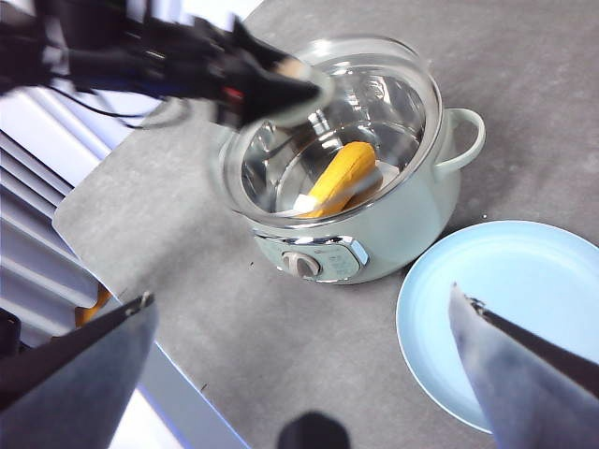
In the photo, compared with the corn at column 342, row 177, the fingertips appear lower.
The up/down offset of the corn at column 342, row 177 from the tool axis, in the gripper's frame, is 1.9 inches down.
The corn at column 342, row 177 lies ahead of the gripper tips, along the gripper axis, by 13.1 inches.
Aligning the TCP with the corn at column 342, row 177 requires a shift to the right.
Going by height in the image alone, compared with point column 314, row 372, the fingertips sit higher.
